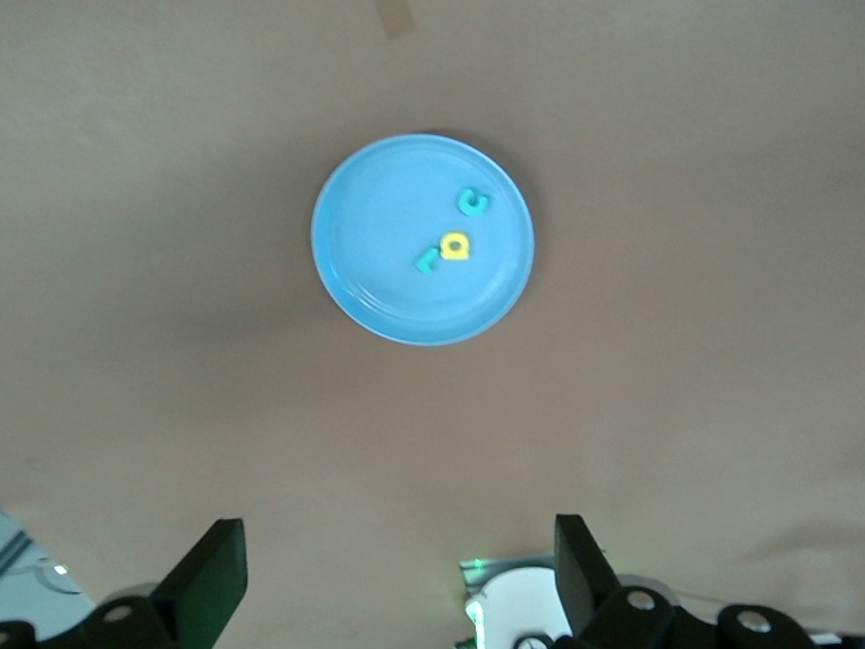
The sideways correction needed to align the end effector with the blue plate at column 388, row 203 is 0.033 m to the left.
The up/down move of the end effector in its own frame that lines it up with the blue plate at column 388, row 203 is 0.148 m up.
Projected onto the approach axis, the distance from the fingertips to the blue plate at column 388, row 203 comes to 0.319 m.
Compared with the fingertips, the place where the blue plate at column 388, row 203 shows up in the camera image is higher.
